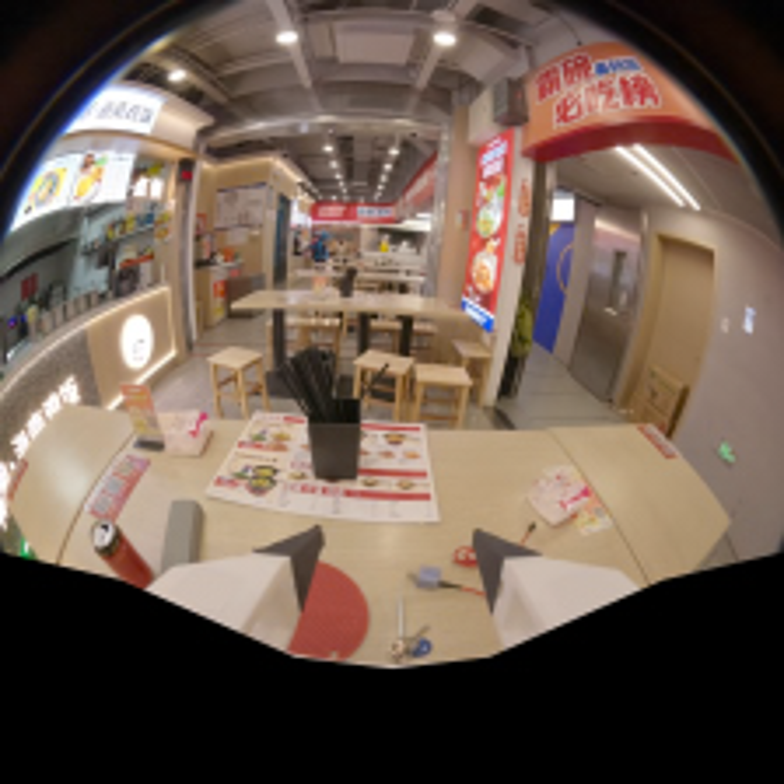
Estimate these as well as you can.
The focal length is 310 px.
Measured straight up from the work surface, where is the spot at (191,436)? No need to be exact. Around 5 cm.
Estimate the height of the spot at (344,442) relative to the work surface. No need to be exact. Around 9 cm.
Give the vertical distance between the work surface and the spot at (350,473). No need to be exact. Around 2 cm.
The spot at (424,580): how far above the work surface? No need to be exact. Around 2 cm.
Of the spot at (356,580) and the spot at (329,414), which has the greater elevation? The spot at (329,414).
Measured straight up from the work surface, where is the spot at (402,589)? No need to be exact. Around 0 cm.
